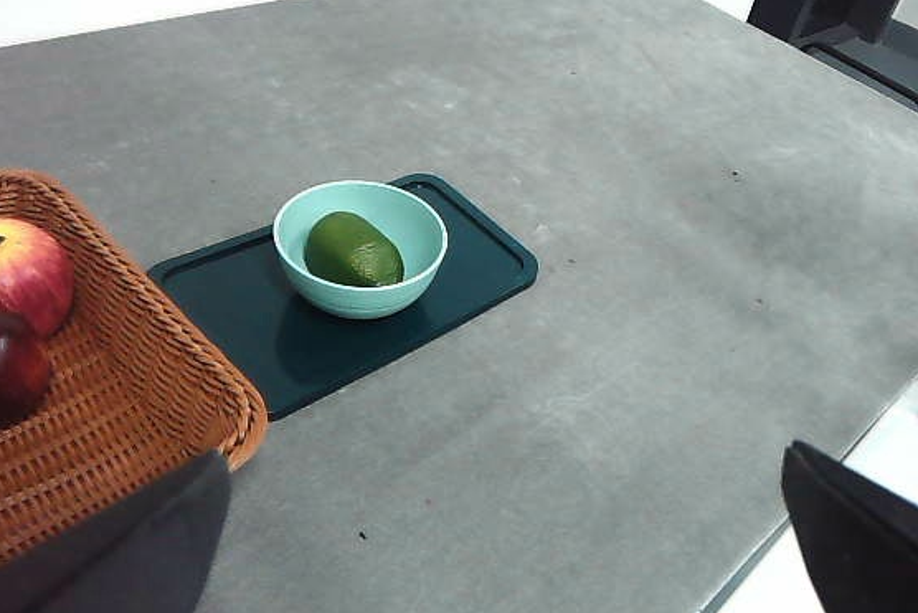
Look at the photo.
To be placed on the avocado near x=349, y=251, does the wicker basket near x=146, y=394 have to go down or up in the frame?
up
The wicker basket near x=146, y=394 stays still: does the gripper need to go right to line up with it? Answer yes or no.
No.
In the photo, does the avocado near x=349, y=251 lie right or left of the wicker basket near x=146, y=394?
right
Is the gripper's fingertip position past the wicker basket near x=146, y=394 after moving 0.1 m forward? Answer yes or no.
No.
